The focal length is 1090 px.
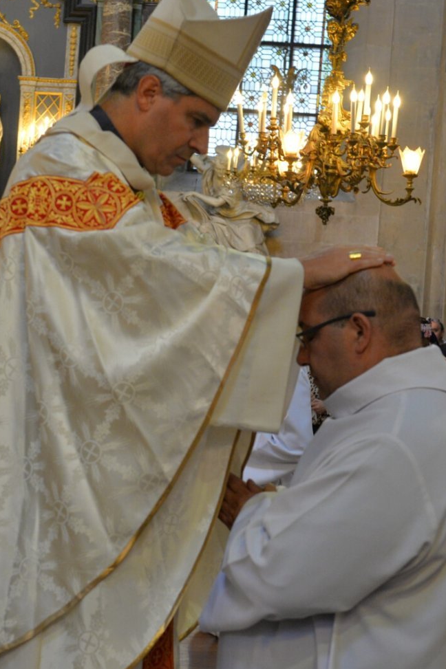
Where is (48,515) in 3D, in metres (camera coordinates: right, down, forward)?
(-0.36, 0.37, 2.23)

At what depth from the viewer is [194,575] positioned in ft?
8.43

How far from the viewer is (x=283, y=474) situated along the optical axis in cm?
541

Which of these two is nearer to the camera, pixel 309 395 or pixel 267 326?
pixel 267 326

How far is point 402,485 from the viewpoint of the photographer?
1.89 meters

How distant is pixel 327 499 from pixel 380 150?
6961 mm

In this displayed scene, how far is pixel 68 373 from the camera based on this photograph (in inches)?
87.1

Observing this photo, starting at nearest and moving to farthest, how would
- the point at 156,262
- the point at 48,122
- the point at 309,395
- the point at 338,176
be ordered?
1. the point at 156,262
2. the point at 309,395
3. the point at 338,176
4. the point at 48,122

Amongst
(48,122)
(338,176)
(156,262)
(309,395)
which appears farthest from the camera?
(48,122)

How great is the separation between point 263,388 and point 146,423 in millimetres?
251

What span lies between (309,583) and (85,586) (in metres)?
0.53

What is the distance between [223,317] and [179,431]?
250 mm

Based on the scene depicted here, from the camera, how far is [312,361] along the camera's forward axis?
2177 mm

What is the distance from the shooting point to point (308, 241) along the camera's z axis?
15248 millimetres

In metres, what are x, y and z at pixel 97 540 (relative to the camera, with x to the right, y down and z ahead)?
(-0.25, 0.42, 2.20)

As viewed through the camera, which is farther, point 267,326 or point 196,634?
point 196,634

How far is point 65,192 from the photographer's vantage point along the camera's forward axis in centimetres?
232

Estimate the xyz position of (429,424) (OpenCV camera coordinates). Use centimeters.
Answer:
(37, 16, 194)

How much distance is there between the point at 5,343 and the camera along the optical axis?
7.47ft

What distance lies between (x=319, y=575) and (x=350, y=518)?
0.37 ft

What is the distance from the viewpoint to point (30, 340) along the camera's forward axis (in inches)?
88.4

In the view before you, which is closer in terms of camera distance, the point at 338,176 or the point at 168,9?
the point at 168,9

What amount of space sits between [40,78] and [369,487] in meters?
13.4
